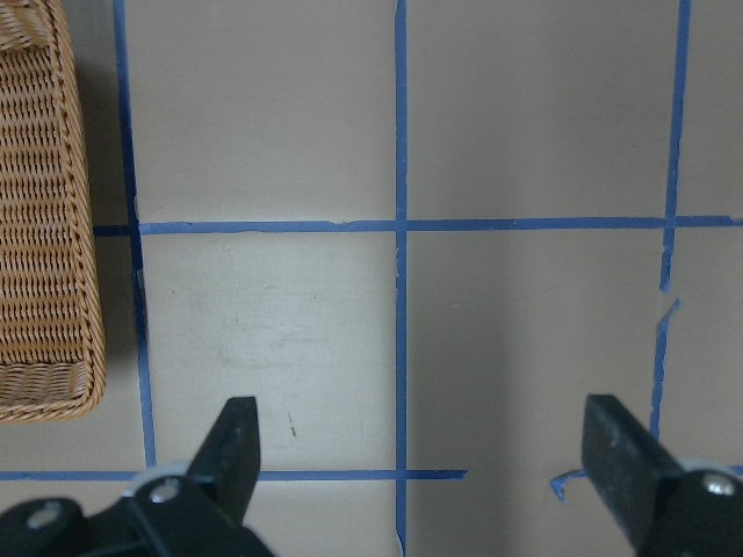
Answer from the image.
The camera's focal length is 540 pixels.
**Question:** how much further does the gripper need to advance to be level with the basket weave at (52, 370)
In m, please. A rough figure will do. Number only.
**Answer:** 0.29

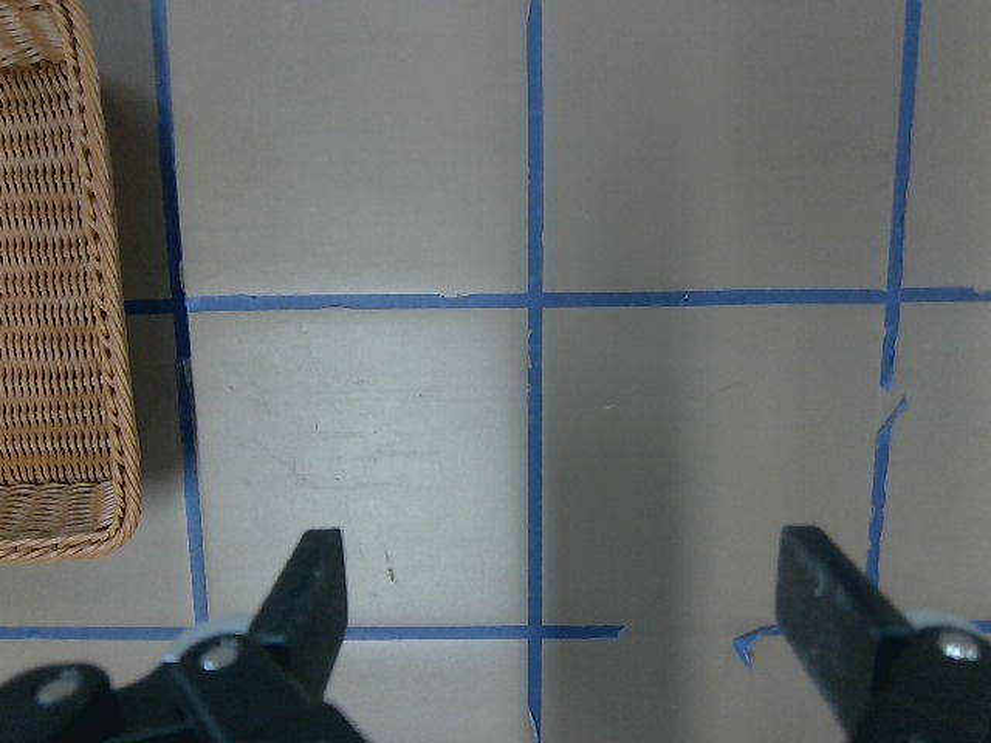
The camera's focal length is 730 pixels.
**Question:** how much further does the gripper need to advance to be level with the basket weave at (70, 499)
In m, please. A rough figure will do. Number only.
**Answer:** 0.29

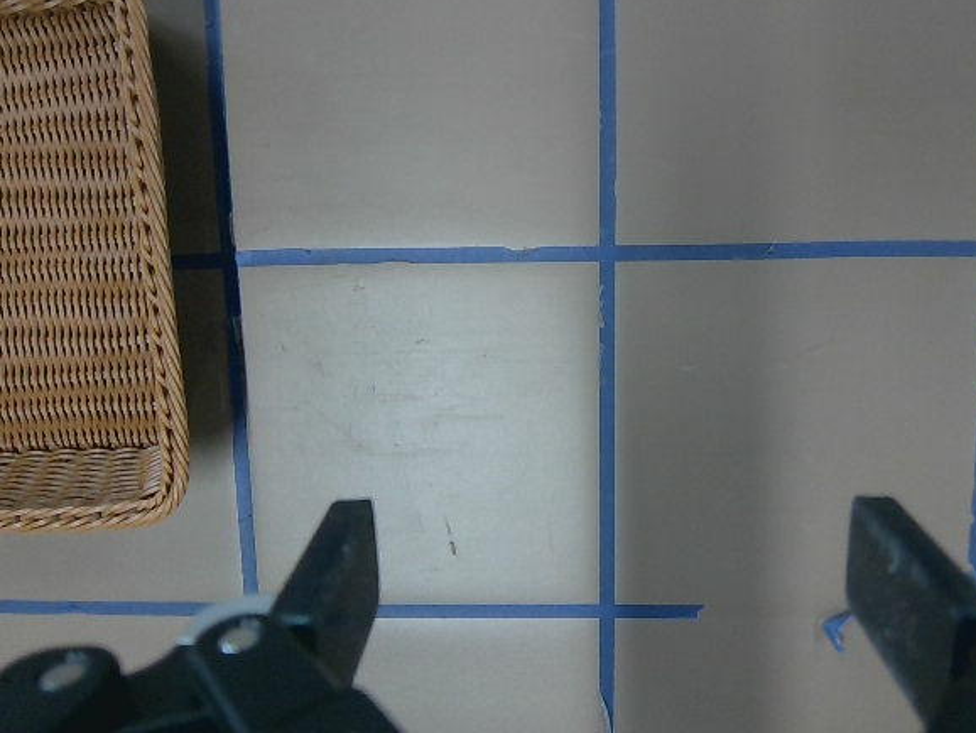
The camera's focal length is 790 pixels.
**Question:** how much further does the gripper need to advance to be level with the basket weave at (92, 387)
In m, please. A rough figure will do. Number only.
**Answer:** 0.32

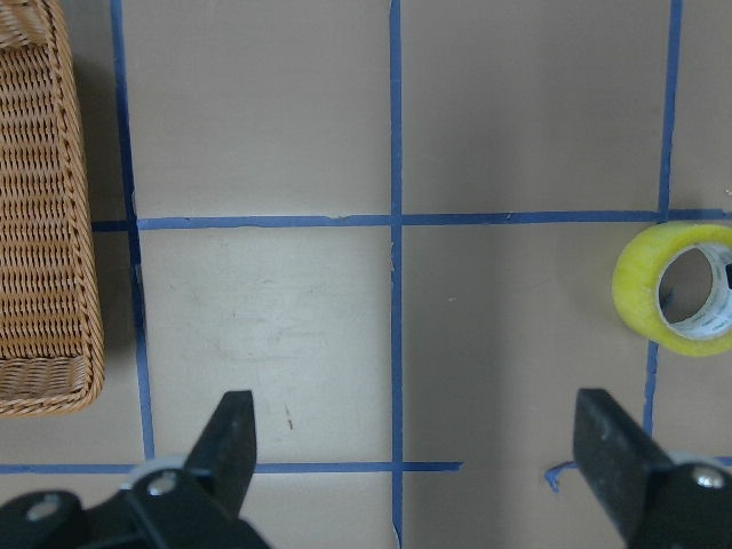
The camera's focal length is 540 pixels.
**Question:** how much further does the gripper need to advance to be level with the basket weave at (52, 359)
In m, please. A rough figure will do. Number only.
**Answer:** 0.30

